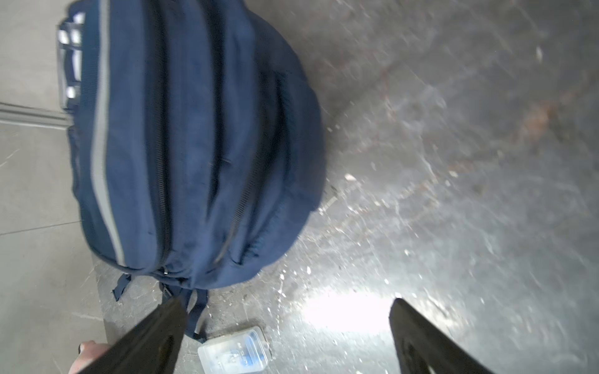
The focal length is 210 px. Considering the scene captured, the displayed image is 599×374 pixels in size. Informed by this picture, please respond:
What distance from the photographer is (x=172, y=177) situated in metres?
0.175

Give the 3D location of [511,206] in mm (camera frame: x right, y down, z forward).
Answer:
(151, 13, 142)

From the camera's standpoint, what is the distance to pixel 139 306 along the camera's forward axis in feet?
1.414

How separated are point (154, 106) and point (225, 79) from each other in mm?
58

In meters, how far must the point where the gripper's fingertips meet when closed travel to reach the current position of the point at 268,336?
0.209

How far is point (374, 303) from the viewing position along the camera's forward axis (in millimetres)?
192

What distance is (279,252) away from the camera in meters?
0.178

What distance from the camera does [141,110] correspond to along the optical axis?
0.158 m

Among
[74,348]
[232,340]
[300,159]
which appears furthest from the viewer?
[74,348]

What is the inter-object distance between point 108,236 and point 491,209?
32.9 cm

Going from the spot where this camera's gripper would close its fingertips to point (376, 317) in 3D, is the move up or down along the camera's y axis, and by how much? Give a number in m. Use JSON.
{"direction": "down", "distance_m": 0.062}

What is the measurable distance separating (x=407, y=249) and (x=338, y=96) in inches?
5.49

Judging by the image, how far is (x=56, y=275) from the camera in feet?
1.789

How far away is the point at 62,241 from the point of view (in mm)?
570

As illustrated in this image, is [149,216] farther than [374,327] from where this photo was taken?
No

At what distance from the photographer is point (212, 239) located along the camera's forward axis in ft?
0.551

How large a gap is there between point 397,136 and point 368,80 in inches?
2.04

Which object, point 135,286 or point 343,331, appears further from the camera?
point 135,286

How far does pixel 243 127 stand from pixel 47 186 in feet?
2.461

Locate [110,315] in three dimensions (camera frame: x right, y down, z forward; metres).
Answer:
(-0.439, 0.297, 0.516)

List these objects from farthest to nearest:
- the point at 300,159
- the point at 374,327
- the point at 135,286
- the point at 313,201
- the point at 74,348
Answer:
the point at 74,348, the point at 135,286, the point at 374,327, the point at 313,201, the point at 300,159

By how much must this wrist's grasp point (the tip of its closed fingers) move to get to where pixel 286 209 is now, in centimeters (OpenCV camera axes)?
(-0.1, -3.5, 5.7)

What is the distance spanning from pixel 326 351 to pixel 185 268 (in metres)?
0.167

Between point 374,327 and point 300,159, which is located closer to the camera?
point 300,159

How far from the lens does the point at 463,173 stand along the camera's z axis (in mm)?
153

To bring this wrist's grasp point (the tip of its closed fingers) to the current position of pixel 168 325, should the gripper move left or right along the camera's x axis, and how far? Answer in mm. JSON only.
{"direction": "left", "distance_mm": 45}

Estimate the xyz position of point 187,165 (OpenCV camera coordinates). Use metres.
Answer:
(-0.082, -0.016, 0.171)
